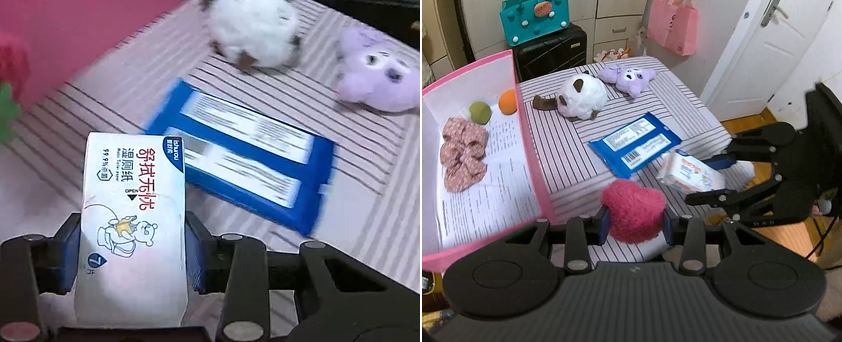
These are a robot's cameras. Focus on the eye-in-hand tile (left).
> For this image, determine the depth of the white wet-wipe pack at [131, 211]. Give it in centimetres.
About 13.6 cm.
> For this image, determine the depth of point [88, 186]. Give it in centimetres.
Point [88, 186] sits about 13.7 cm away.
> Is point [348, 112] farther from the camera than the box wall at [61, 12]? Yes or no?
Yes.
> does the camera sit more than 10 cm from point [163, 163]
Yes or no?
Yes.
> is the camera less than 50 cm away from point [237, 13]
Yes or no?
Yes.
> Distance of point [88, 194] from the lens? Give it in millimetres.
Somewhere near 136 mm.
